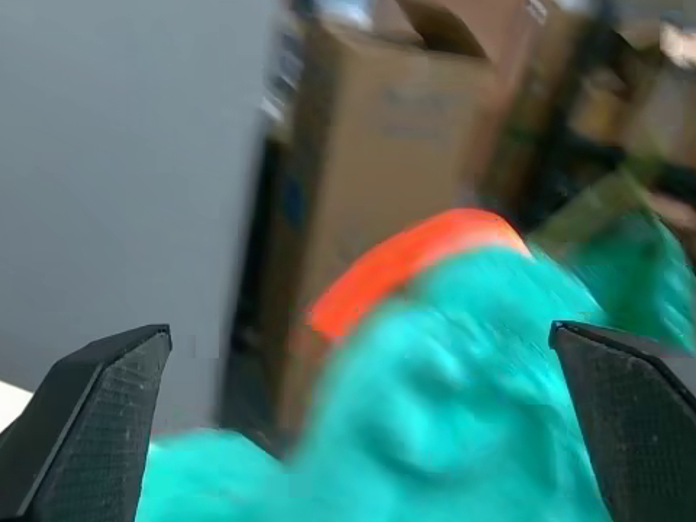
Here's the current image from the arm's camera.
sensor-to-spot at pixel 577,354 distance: 102 mm
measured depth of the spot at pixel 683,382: 77 mm
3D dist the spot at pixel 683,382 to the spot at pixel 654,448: 10 mm
